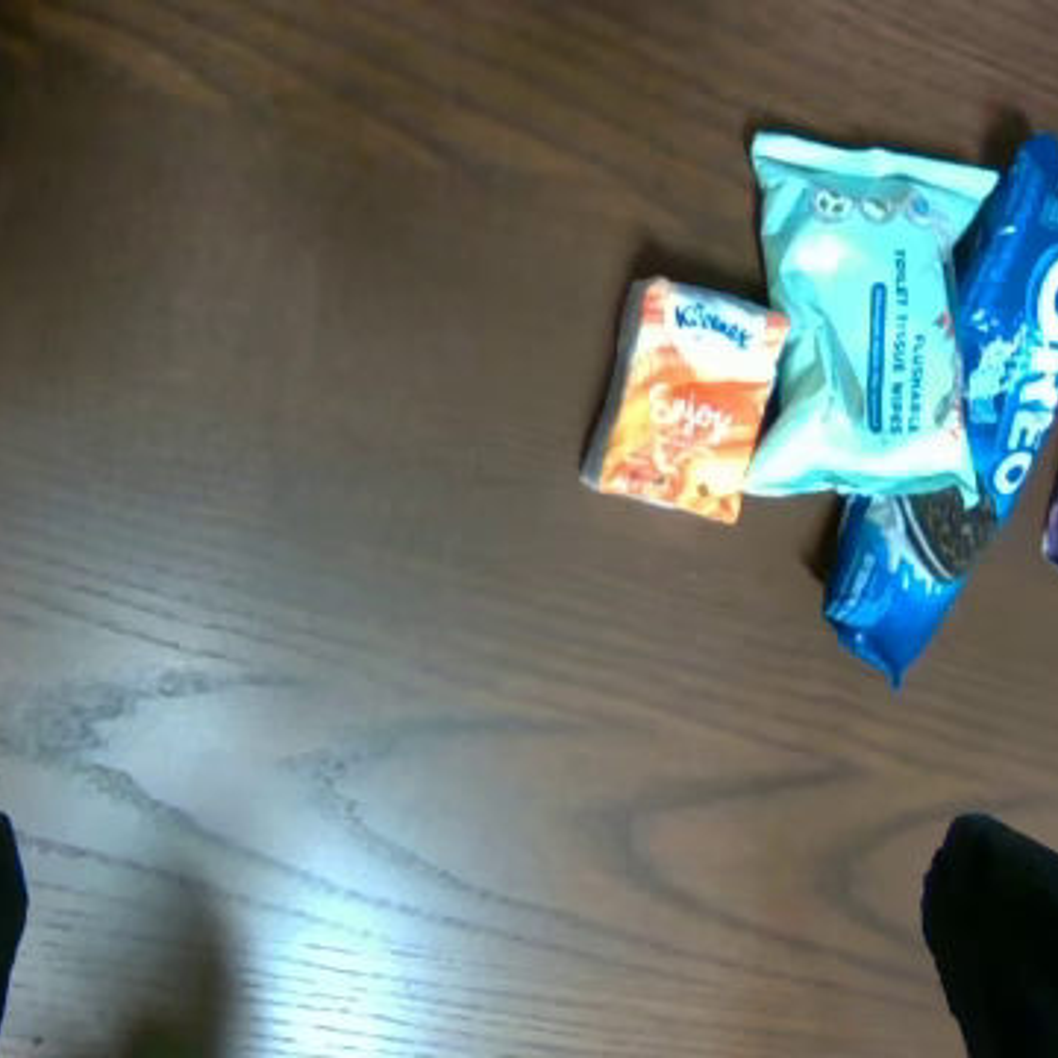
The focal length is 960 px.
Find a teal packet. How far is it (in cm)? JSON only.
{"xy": [868, 210], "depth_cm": 31.0}
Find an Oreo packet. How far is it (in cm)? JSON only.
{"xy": [915, 539], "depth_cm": 33.3}
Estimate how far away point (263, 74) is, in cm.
30.8
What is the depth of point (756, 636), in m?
0.36
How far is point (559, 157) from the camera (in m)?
0.33
